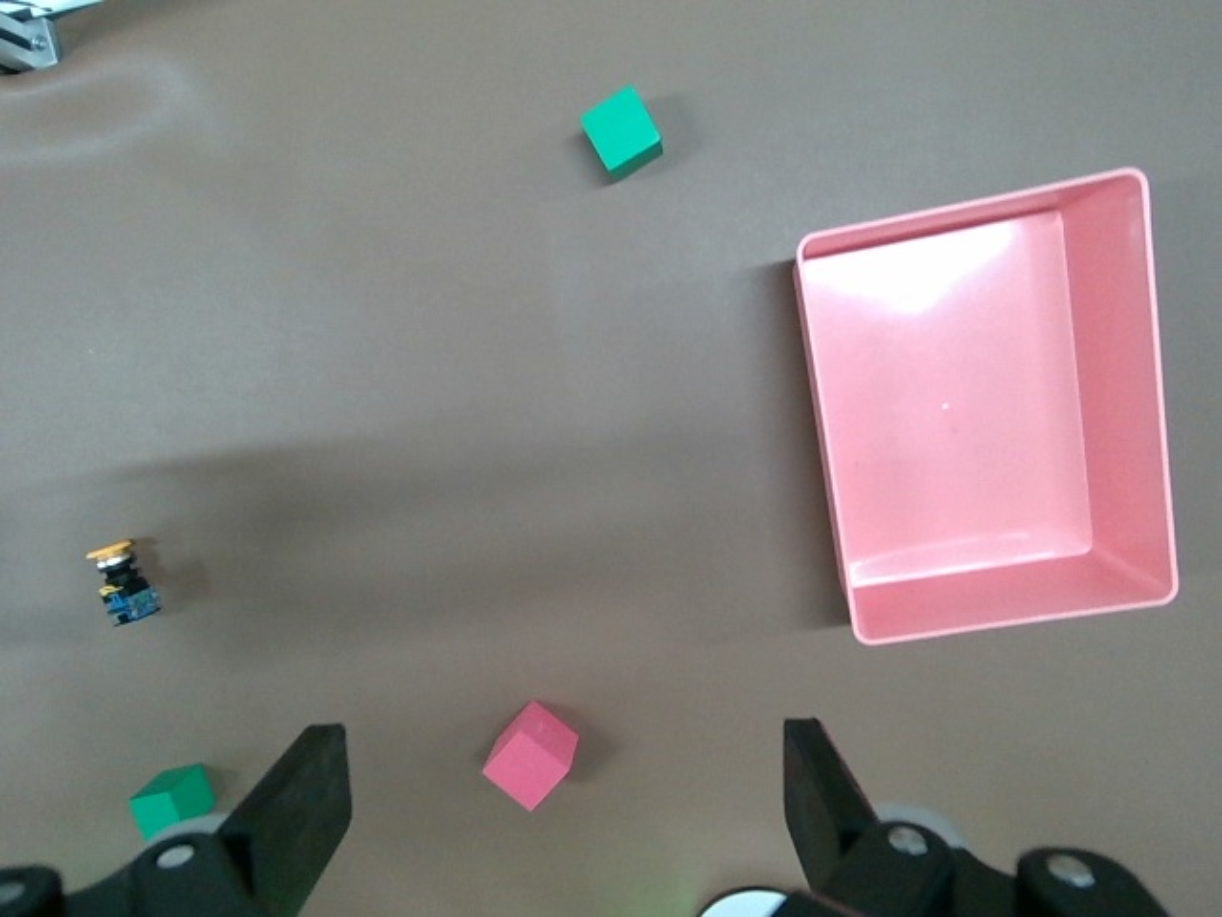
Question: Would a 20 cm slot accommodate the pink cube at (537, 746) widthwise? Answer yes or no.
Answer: Yes

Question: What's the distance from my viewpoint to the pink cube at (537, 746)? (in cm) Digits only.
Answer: 67.3

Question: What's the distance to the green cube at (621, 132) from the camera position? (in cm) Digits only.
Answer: 58.0

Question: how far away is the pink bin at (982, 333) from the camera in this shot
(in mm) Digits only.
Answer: 627

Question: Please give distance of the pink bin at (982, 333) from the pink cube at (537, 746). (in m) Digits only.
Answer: 0.535

